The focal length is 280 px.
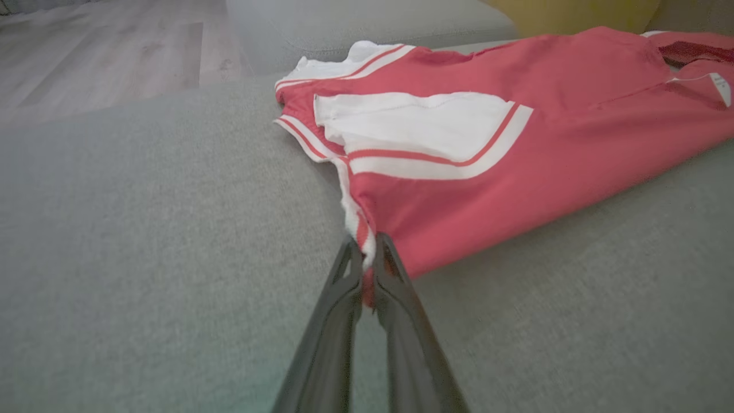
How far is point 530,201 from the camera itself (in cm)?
14.8

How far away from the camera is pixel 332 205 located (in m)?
0.16

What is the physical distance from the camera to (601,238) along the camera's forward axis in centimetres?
15.3

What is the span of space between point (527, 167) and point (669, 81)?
0.784 ft

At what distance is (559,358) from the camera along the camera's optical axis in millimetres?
117

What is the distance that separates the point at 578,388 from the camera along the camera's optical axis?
11.0 cm

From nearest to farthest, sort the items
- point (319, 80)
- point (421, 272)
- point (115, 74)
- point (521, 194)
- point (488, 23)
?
point (421, 272), point (521, 194), point (319, 80), point (488, 23), point (115, 74)

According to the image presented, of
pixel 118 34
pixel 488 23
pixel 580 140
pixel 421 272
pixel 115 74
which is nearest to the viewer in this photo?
pixel 421 272

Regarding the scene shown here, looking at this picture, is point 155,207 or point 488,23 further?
point 488,23

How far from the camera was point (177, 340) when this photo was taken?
116 millimetres

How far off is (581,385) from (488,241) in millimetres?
69

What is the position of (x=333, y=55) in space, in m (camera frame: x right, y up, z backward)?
(-0.057, 0.279, -0.474)

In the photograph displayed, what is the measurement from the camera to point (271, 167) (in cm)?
18.5

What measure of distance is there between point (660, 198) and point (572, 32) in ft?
2.08

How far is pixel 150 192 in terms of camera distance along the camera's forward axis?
0.17 m

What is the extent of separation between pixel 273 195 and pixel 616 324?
189 millimetres

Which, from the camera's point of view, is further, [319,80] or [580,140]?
[319,80]

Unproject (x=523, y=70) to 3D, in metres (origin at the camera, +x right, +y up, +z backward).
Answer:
(0.145, 0.137, -0.254)

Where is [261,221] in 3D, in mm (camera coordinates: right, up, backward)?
(-59, -2, -155)

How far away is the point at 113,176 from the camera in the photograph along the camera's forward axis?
18.4cm

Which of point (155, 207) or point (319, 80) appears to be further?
point (319, 80)

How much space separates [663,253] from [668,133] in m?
0.11

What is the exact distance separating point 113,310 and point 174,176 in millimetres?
90
